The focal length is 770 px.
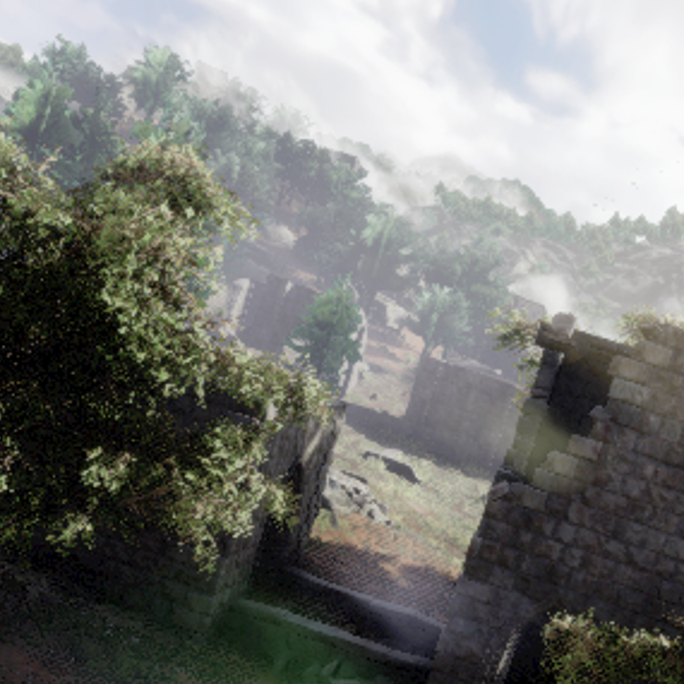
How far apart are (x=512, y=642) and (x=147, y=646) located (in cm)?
719

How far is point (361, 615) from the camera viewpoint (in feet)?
63.1

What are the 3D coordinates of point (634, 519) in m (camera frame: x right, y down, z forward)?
(5.57, 3.34, 13.63)

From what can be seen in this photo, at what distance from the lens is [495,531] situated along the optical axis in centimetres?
1433

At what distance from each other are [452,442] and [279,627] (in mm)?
34066

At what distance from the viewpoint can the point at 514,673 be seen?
754 inches

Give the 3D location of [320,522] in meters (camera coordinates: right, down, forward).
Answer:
(-0.69, 6.25, 26.20)

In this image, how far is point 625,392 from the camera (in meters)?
13.9

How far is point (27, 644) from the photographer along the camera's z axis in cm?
1341

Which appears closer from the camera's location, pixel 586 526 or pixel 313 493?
pixel 586 526

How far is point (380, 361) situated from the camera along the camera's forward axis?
7281cm

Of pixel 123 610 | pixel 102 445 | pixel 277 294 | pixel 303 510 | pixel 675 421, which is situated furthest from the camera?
pixel 277 294

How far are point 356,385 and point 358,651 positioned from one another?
46.7 metres

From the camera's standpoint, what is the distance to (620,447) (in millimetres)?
13843

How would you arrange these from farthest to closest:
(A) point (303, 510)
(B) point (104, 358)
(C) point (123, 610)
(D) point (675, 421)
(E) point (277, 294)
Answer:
(E) point (277, 294) > (A) point (303, 510) > (C) point (123, 610) > (D) point (675, 421) > (B) point (104, 358)

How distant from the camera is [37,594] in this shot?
50.1 ft

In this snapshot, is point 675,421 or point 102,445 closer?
point 102,445

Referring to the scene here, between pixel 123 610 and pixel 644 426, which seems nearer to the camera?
pixel 644 426

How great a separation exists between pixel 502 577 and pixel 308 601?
22.3 ft

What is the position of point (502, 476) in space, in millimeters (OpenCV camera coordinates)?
(3253, 2716, 15028)

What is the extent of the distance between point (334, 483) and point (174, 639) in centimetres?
1580

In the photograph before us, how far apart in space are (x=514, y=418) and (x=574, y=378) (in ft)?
98.0

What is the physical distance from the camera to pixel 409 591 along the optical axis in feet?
76.9
